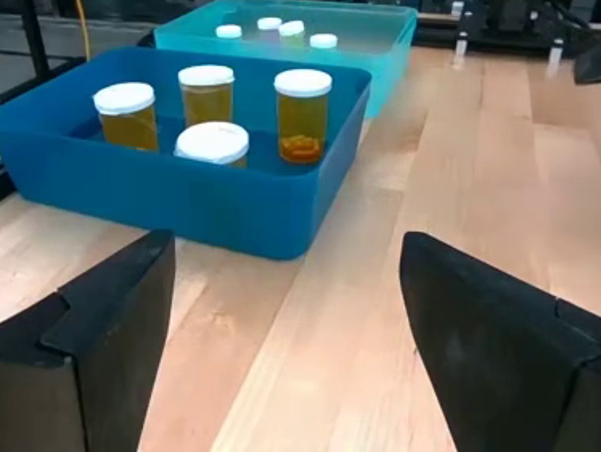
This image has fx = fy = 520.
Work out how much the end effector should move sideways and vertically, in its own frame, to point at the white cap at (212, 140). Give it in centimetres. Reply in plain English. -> The alignment correction needed for the white cap at (212, 140) in the tool frame is 3.0 centimeters left and 4.0 centimeters down.
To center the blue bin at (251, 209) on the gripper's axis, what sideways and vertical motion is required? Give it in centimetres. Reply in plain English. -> To line the gripper up with the blue bin at (251, 209) in its own frame, it should move 0.6 centimeters left and 7.3 centimeters down.
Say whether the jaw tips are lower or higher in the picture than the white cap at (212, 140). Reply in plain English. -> The jaw tips are lower in the picture.
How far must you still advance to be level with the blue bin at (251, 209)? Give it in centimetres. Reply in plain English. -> Approx. 18.6 centimeters.
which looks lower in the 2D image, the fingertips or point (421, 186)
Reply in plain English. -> The fingertips are lower in the 2D image.
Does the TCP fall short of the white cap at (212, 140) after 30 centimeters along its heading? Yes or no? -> no
